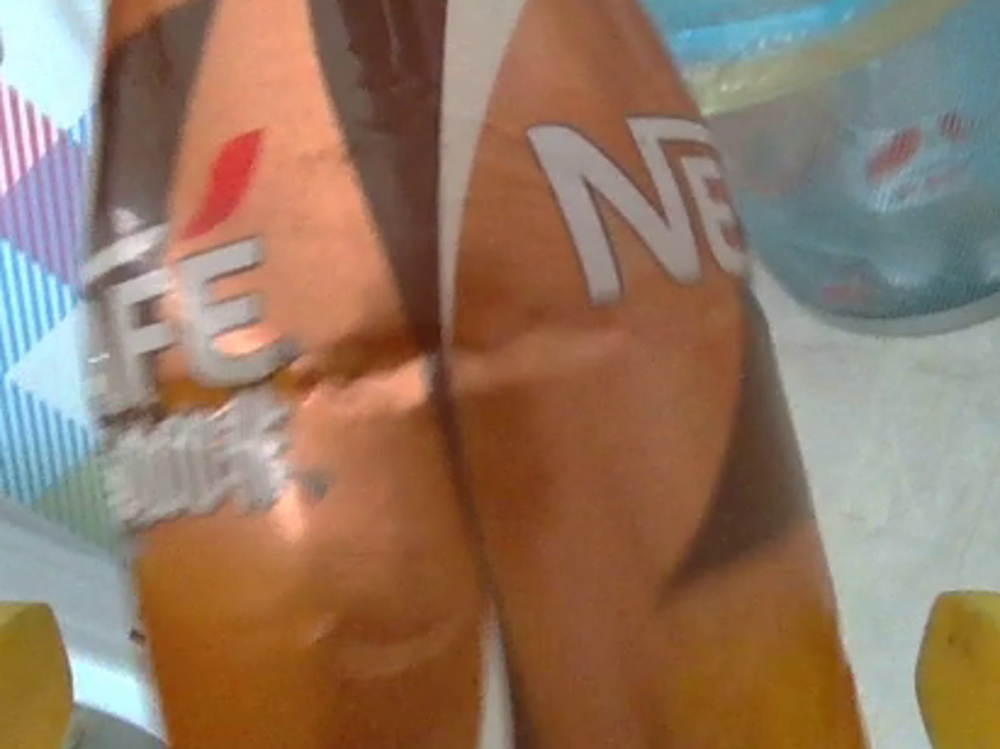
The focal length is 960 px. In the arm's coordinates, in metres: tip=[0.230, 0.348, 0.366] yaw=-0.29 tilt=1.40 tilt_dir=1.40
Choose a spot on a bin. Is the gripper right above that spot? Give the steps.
Bin: pixel (998, 188)
Spot straight below the gripper: (490, 648)
Error right in the image ~ 0.102 m
Error up in the image ~ 0.322 m
Image right, in the arm's axes = (cos(yaw), sin(yaw)) = (cos(-0.29), sin(-0.29)) = (0.958, -0.286)
Image up, in the arm's axes = (-sin(yaw), cos(yaw)) = (0.286, 0.958)
Move = error right * image right + error up * image up = 0.102 * (0.958, -0.286) + 0.322 * (0.286, 0.958) = (0.190, 0.279) m
Goal = tip + move = (0.230, 0.348) + (0.190, 0.279) = (0.420, 0.627) m
Length of the move = sqrt(0.190**2 + 0.279**2) = 0.338 m
Lined up (within 0.02 m)? 0.338 >= 0.02, so no
